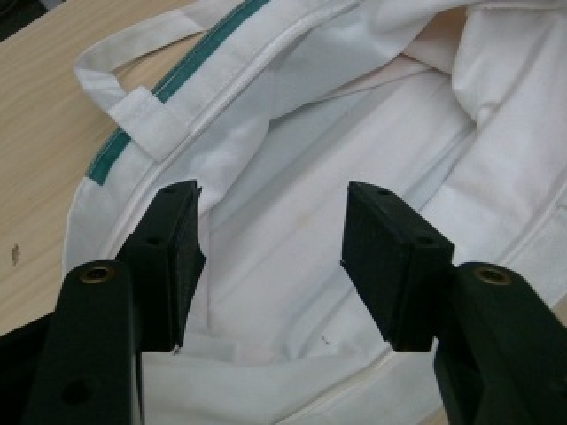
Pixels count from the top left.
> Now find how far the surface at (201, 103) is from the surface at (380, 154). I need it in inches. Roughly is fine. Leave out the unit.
5
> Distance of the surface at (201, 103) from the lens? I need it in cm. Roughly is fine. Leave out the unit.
20
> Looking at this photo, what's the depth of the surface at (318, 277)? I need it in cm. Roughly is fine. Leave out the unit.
23
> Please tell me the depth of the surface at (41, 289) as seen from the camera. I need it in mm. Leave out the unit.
237
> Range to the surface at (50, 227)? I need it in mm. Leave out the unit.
256
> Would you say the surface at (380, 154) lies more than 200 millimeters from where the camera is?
Yes
